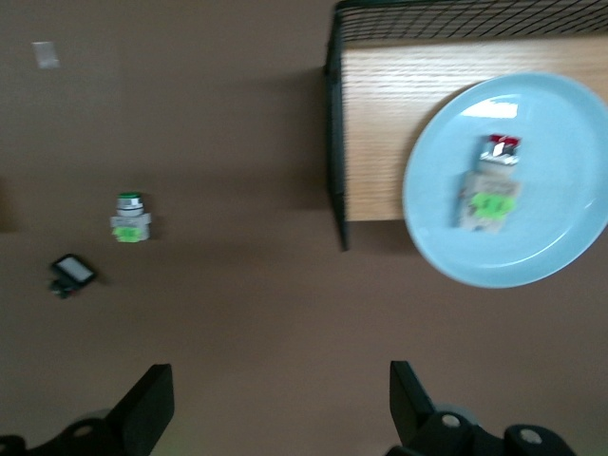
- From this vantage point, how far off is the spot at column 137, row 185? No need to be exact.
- It's 20 inches away.
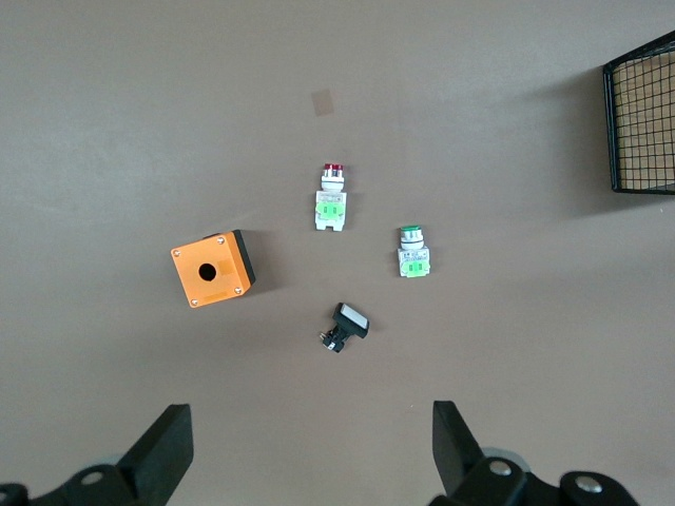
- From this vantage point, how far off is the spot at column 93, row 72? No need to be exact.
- It's 20 inches away.
